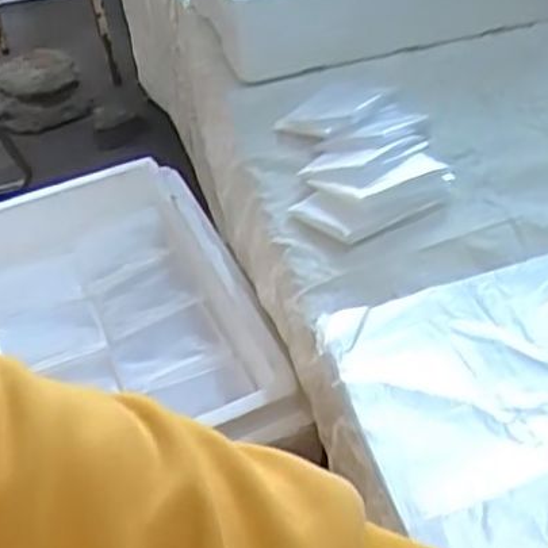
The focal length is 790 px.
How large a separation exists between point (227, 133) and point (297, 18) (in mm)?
114

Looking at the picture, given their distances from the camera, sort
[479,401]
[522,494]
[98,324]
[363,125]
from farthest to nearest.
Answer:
[98,324] → [363,125] → [479,401] → [522,494]

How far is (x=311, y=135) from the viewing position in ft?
1.99

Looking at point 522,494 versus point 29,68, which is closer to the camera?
point 522,494

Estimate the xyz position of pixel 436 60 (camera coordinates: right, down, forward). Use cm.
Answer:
(14.5, -19.1, 69.3)

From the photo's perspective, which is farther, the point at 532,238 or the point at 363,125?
the point at 363,125

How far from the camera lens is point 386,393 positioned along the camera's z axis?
43.7cm

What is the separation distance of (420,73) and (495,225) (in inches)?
7.96

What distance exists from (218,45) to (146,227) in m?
0.18

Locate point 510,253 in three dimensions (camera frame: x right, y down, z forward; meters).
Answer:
(0.154, -0.013, 0.507)

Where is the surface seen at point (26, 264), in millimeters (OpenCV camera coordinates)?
(-224, -9, 727)

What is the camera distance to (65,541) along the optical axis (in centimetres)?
26.7

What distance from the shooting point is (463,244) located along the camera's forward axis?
1.702 ft

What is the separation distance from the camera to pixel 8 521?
26.4 cm

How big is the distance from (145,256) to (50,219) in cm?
9.5

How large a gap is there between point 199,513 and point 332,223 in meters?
0.28

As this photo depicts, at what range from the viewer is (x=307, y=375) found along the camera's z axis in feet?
1.61

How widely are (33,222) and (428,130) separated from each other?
0.36 m

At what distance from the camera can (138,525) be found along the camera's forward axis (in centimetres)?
27.3

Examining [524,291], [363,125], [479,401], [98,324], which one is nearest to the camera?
[479,401]

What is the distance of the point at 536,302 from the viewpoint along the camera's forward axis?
476mm

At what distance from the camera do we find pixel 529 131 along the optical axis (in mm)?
602

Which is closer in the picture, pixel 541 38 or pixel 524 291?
pixel 524 291
